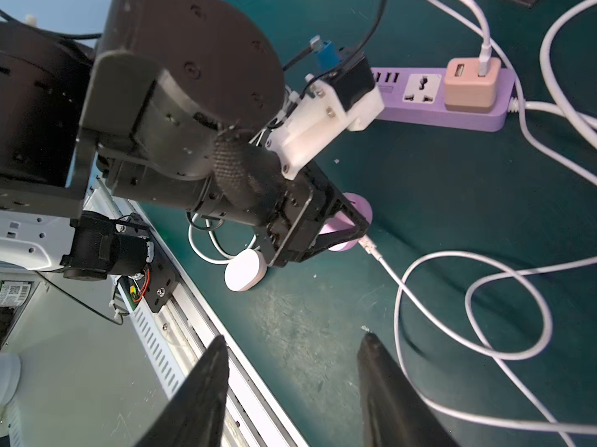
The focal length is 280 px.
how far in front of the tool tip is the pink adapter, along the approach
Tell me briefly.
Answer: Estimated 21.3 cm.
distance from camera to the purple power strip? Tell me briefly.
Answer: Estimated at 30.0 cm.
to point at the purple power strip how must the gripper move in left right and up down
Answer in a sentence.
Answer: Go 16.6 cm to the right and 2.5 cm up.
